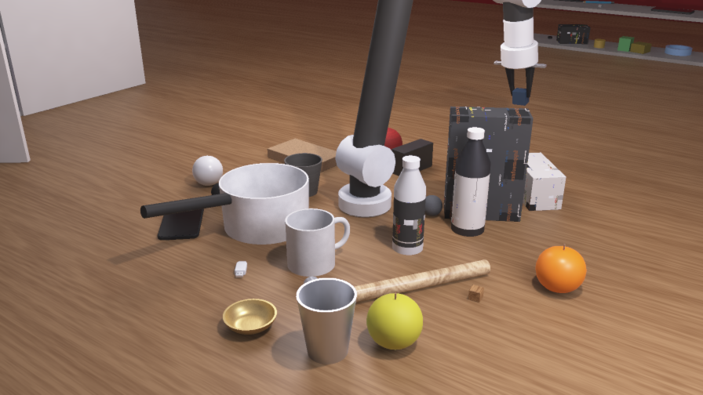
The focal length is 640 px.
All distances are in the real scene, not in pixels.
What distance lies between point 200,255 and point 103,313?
0.683 feet

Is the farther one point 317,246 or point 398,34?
point 398,34

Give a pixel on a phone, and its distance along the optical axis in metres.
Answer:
[180,226], 1.245 metres

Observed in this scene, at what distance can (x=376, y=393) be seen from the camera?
838 millimetres

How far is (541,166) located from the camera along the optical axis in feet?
4.410

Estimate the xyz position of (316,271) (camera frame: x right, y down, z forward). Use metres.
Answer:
(-0.059, 0.126, 1.092)

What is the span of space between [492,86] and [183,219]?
1290mm

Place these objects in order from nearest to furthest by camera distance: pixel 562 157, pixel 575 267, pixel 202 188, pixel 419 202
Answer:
pixel 575 267 < pixel 419 202 < pixel 202 188 < pixel 562 157

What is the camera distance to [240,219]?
1.182m

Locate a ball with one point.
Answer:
(433,205)

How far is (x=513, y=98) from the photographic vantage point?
1.526 meters

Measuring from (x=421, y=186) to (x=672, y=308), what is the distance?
44.1 cm

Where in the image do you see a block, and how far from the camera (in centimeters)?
(519, 96), 151.4 centimeters

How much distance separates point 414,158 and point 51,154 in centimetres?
99.5

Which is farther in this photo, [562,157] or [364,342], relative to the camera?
[562,157]

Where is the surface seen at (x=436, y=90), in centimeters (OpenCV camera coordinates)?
(28.3, -35.6, 214.1)

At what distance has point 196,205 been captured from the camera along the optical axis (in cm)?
112.0

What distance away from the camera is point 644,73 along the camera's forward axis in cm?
234.8

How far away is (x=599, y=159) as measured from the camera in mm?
1580

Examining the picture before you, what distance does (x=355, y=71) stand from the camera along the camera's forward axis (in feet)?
7.778

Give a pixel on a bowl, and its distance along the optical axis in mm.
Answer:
[249,316], 985 mm
